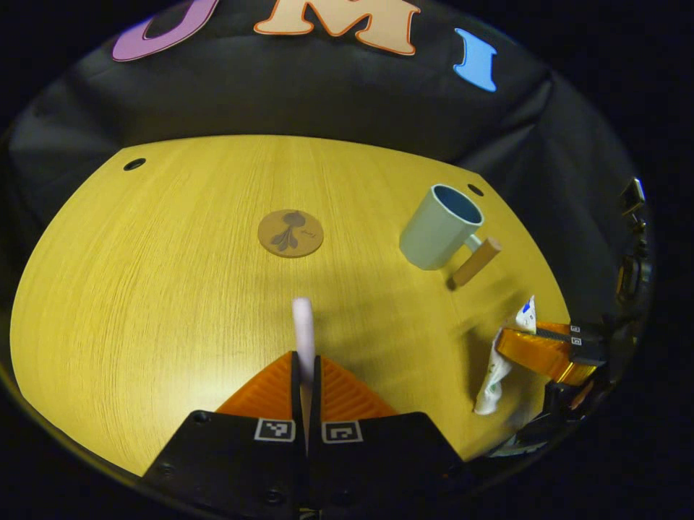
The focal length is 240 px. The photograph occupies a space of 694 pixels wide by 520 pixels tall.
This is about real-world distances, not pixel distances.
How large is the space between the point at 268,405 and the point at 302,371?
45 millimetres

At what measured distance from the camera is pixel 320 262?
241 millimetres

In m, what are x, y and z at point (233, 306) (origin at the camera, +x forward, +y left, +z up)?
(0.182, 0.099, -0.047)

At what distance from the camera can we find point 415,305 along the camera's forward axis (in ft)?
0.784

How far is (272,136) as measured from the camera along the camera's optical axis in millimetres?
440

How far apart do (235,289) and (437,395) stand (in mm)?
232

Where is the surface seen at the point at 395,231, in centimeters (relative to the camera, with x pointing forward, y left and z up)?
(31.2, -6.8, 4.4)

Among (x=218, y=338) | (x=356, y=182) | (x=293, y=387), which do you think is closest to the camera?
(x=293, y=387)

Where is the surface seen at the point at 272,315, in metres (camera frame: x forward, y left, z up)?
(0.191, 0.065, -0.056)

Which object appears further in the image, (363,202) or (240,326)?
(363,202)

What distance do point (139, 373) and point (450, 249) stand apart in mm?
343

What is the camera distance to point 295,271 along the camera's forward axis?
0.226 meters

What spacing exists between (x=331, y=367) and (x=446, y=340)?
0.159 meters

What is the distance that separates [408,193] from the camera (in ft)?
1.299

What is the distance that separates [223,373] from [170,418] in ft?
0.241

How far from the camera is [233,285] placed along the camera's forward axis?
0.637ft

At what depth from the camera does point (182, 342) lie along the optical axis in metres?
0.145

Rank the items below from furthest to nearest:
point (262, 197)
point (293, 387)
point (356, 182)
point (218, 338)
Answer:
point (356, 182) → point (262, 197) → point (218, 338) → point (293, 387)

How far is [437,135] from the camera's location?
1.688 ft

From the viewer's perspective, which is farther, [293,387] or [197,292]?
[197,292]

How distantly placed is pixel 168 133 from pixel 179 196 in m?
0.300

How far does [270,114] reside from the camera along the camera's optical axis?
0.394 m

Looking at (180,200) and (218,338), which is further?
(180,200)
